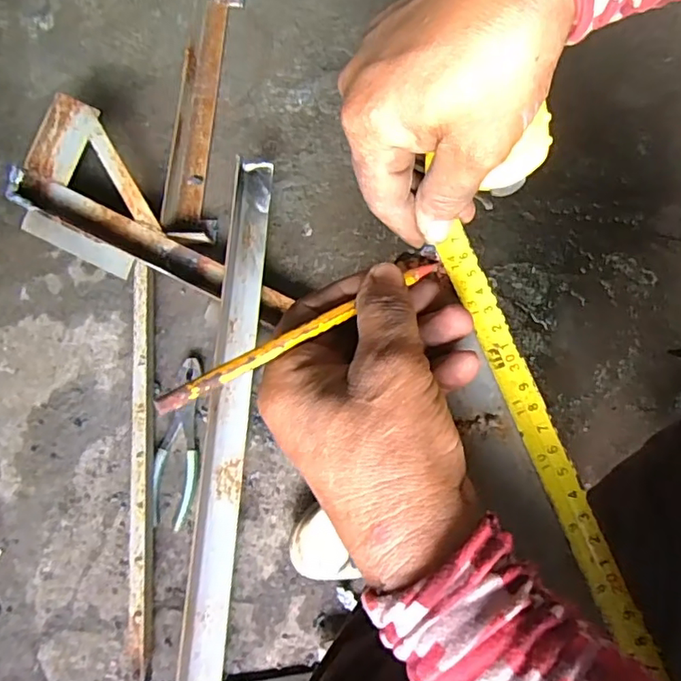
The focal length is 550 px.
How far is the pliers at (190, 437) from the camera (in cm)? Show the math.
Edge pixels: (195, 355), (173, 530)
Real size across the line of sight ≈ 21.7 cm
Size in the image = √((195 − 173)² + (530 − 355)²) = 176 px
Distance = focal length × real size ÷ size in the image = 550 × 21.7 ÷ 176 = 67.8 cm
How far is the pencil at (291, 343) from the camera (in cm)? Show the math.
Edge pixels: (157, 411), (432, 263)
Real size across the line of sight ≈ 13.6 cm
Size in the image = √((432 − 157)² + (411 − 263)²) = 312 px
Distance = focal length × real size ÷ size in the image = 550 × 13.6 ÷ 312 = 24.0 cm
